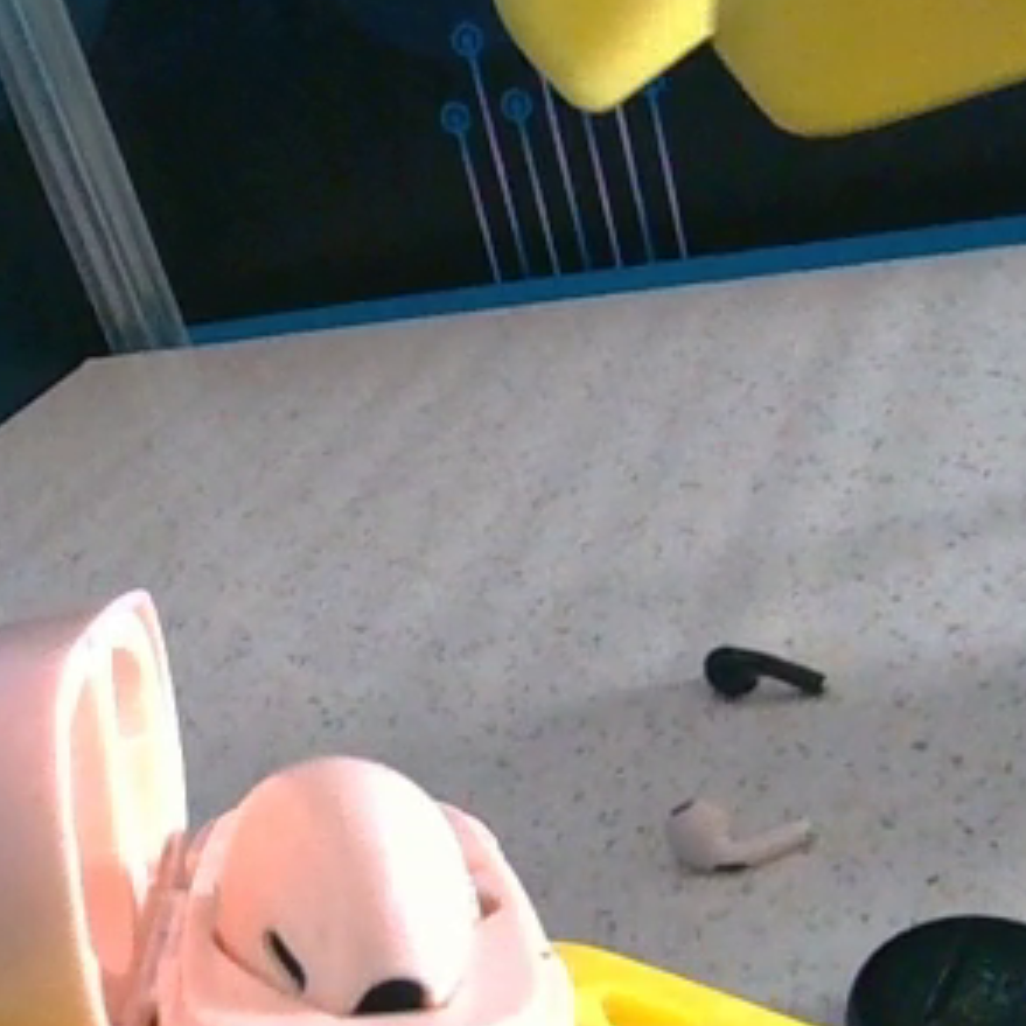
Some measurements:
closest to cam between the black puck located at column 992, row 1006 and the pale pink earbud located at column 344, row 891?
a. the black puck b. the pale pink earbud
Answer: b
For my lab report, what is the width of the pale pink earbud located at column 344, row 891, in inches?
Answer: 0.5 inches
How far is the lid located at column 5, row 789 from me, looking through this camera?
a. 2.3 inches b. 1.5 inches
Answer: a
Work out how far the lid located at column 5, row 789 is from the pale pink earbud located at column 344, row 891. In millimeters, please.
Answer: 16 millimeters
